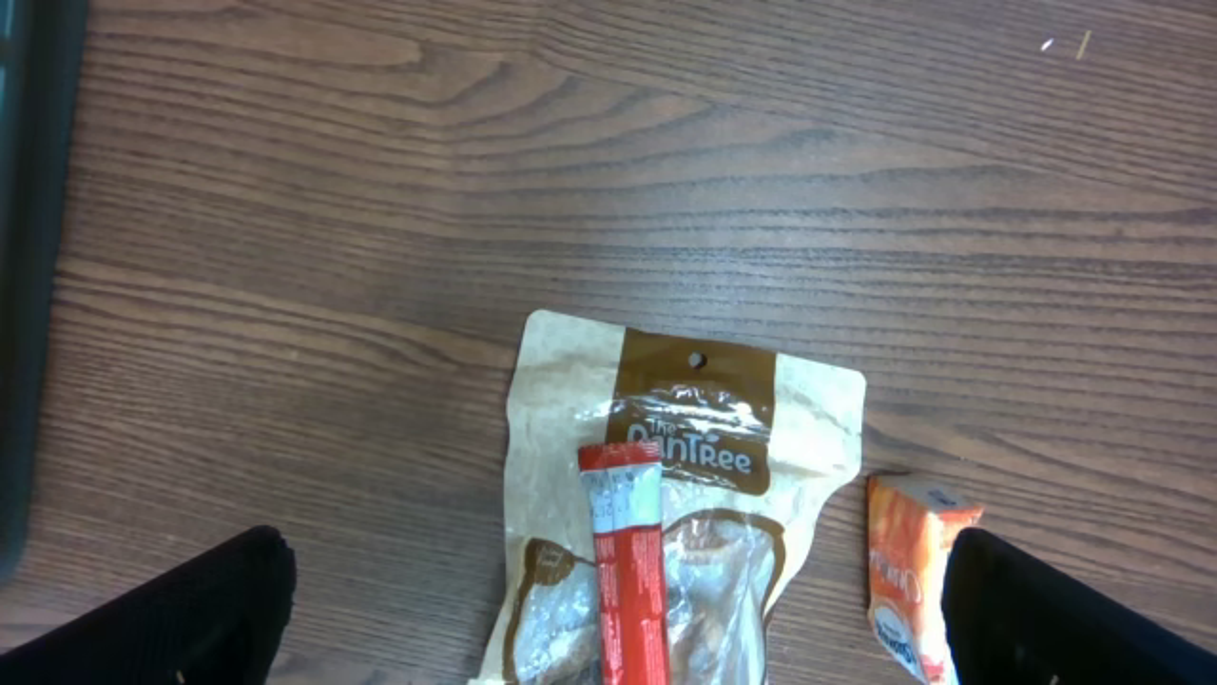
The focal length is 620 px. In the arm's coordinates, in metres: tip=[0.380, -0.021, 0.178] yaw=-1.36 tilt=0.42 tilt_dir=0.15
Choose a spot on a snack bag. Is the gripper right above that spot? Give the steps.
Snack bag: pixel (746, 411)
Going straight down, the gripper lands at: (598, 411)
Offset right in the image: about 0.063 m
Offset up in the image: about -0.001 m
Image right, in the arm's axes = (cos(yaw), sin(yaw)) = (cos(-1.36), sin(-1.36)) = (0.209, -0.978)
Image up, in the arm's axes = (-sin(yaw), cos(yaw)) = (0.978, 0.209)
Move = offset right * image right + offset up * image up = 0.063 * (0.209, -0.978) + (-0.001) * (0.978, 0.209) = (0.012, -0.062) m
Target = tip + move = (0.380, -0.021) + (0.012, -0.062) = (0.392, -0.083) m
Distance to move = sqrt(0.012^2 + (-0.062)^2) = 0.063 m
Lined up (within 0.02 m)? 0.063 >= 0.02, so no
